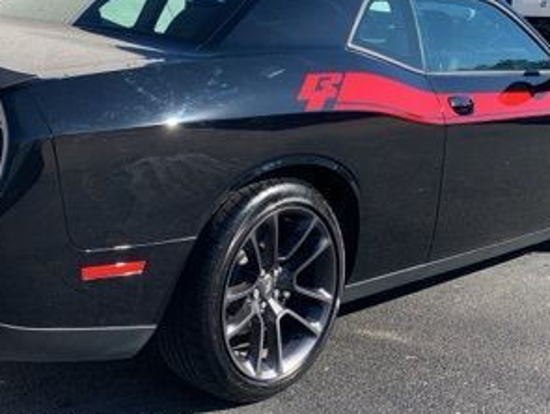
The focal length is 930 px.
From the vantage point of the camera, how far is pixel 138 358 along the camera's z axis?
11.8ft

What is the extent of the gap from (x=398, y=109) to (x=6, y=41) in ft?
4.74

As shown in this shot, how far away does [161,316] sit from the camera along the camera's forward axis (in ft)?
9.51

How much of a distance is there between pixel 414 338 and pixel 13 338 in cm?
186

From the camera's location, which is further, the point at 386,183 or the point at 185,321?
the point at 386,183

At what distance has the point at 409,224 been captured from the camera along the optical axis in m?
3.65

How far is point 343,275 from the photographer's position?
11.3 ft

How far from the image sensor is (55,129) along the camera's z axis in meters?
2.49

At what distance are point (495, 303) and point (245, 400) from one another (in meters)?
1.64

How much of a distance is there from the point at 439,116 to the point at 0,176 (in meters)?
1.85

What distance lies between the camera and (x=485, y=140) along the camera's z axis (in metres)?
3.91

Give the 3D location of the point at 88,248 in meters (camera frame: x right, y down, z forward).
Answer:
(-0.53, 0.12, 2.62)

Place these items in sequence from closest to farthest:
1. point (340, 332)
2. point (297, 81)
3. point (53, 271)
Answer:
point (53, 271) < point (297, 81) < point (340, 332)

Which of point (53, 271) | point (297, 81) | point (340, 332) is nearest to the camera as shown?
point (53, 271)

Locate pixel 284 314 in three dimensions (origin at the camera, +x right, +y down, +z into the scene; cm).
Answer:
(3, 37, 330)

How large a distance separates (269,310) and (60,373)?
0.83 m

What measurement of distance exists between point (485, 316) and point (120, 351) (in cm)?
197

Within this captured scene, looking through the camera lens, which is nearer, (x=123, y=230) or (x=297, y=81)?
(x=123, y=230)

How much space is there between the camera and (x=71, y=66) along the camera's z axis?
107 inches

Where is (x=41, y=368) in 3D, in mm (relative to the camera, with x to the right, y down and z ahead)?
(-869, 600, 3452)

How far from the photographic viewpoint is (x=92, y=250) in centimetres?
263

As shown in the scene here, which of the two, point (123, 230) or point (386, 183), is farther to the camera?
point (386, 183)

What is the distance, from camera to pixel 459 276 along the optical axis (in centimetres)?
473
